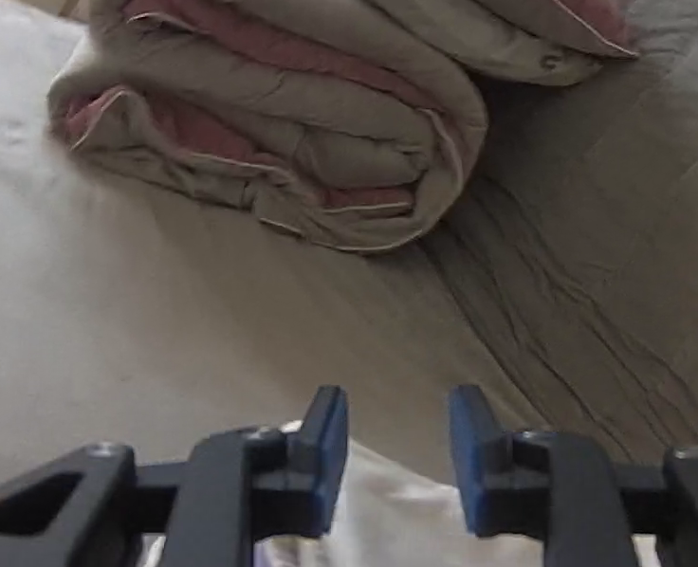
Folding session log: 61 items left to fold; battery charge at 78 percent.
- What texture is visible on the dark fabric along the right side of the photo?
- Creases and wrinkled ridges
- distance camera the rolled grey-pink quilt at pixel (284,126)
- Approx. 0.783m.
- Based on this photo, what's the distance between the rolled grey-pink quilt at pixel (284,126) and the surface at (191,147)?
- Approx. 0.110m.
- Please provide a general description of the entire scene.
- The photo looks down on a pale, sheet-like surface with a folded or rolled grey-beige and pink quilt lying near the top. A darker grey-brown fabric with creases covers the right side. Two dark gripper fingers extend into view at the bottom, with some whitish fabric visible beneath them.
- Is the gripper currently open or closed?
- The gripper is open, with a clear gap between its two fingers.
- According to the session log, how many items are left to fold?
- There are 61 items left to fold.
